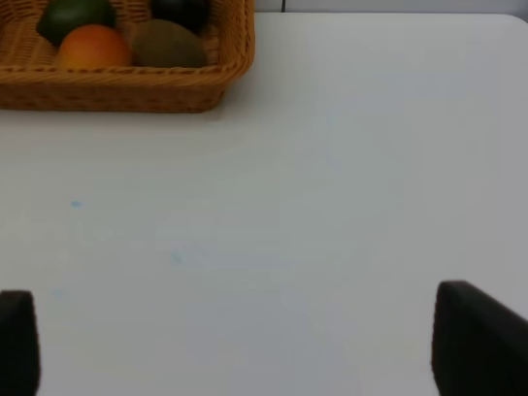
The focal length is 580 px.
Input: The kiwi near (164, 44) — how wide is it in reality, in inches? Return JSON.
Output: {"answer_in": 2.5}
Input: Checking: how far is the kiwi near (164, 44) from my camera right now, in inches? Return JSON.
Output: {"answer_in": 20.6}
